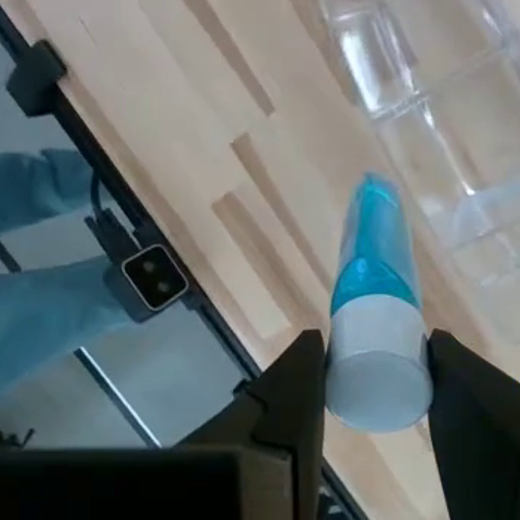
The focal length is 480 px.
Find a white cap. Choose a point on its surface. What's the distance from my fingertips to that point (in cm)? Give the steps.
Where the fingertips would meet: pixel (375, 352), depth: about 10.9 cm
White cap: pixel (379, 391), depth: about 9.1 cm
Forward = object depth - fingertip depth = 9.1 - 10.9 = -1.8 cm
Right of the fingertips: about -0.1 cm
Down from the fingertips: about 0.4 cm
Straight-line distance = sqrt(forward^2 + right^2 + down^2) = sqrt((-1.8)^2 + (-0.1)^2 + 0.4^2) = 1.8 cm
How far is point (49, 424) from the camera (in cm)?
211.6
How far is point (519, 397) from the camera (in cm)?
7.2
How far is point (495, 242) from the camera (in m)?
0.293
